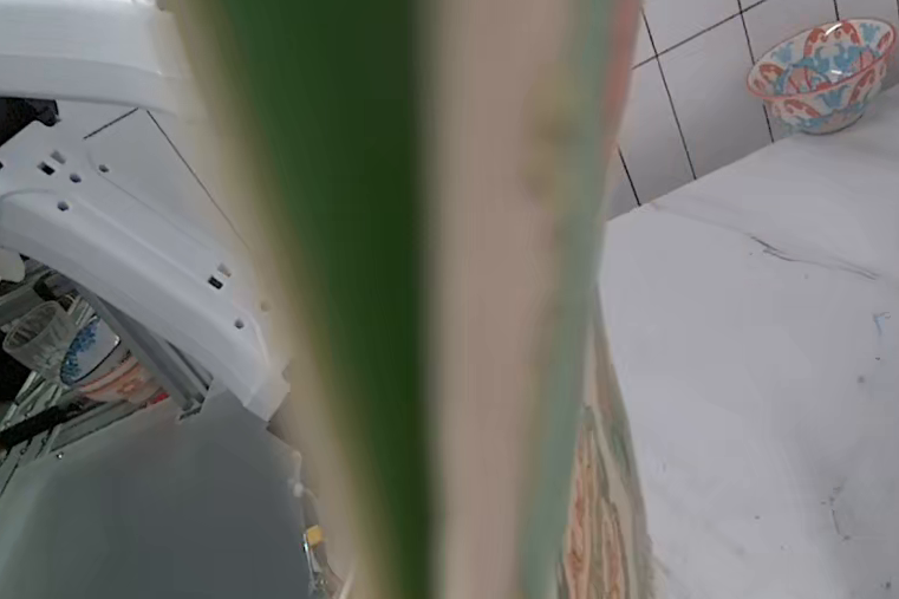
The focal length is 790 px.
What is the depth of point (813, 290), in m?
0.552
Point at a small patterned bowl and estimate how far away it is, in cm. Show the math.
Position in the image: (818, 77)
Edges: (778, 118), (877, 20)
Apparent size = sqrt((877 - 778)^2 + (118 - 20)^2) = 139 px
Physical size ≈ 11.3 cm
Distance from the camera = focal length * physical size / apparent size = 790 * 11.3 / 139 = 64.2 cm
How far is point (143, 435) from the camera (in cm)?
80.0
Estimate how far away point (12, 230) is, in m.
0.431
